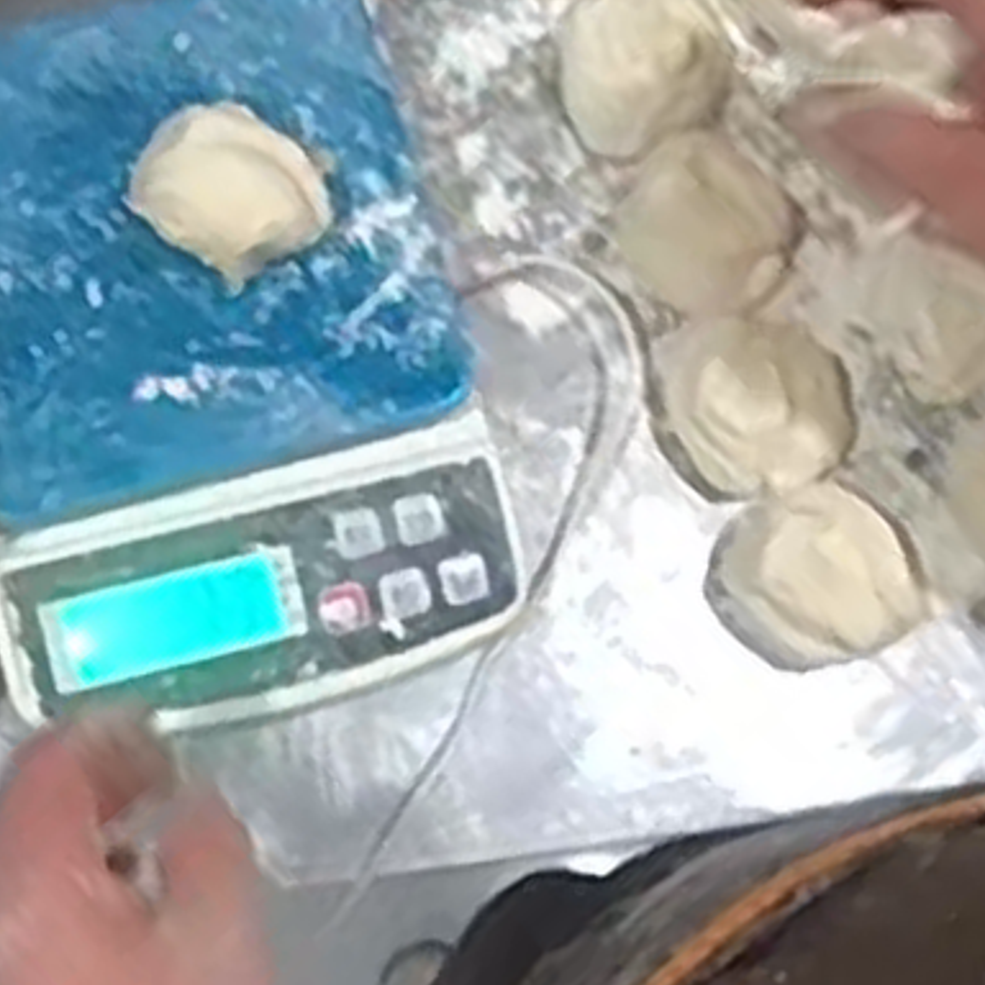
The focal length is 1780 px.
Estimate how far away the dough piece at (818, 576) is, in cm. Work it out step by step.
Edges: (705, 590), (931, 590)
Physical span ≈ 6.9 cm
Apparent span = 931 - 705 = 226 px
Distance from the camera = focal length × physical span / apparent span = 1780 × 6.9 / 226 = 54.3 cm
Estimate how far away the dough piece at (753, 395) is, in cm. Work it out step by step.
Edges: (655, 405), (852, 405)
Physical span ≈ 6.2 cm
Apparent span = 852 - 655 = 197 px
Distance from the camera = focal length × physical span / apparent span = 1780 × 6.2 / 197 = 56.0 cm
